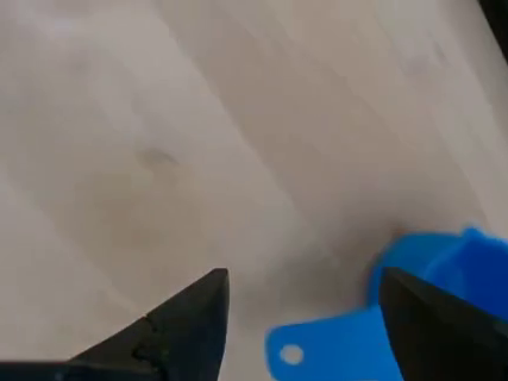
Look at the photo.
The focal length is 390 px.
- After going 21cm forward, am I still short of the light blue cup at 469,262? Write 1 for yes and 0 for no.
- 0
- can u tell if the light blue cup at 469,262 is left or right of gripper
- right
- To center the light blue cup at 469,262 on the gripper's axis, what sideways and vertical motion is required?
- 10.2cm right, 4.2cm down
